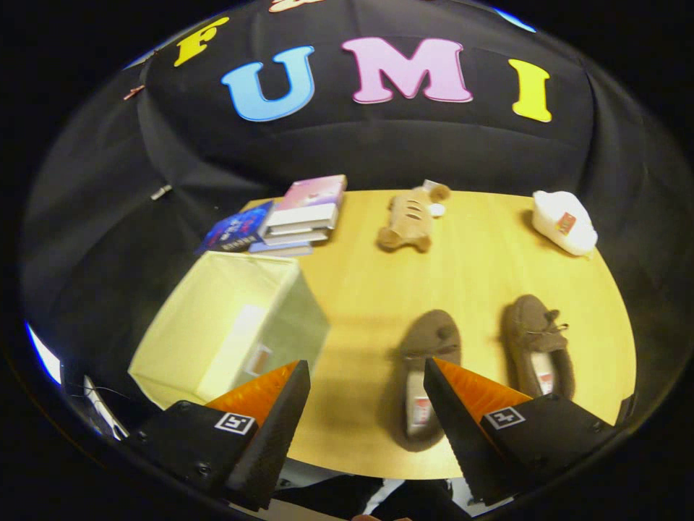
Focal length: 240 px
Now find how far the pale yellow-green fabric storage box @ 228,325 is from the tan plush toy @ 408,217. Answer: 44.9 centimeters
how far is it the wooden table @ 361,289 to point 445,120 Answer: 61.3 centimeters
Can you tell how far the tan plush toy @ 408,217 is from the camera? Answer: 48.8 centimeters
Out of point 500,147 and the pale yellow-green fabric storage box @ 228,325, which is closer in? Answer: The pale yellow-green fabric storage box @ 228,325
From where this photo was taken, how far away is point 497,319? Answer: 32.0 centimeters
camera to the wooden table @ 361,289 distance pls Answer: 44.3 centimeters
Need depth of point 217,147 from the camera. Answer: 74.8 centimeters
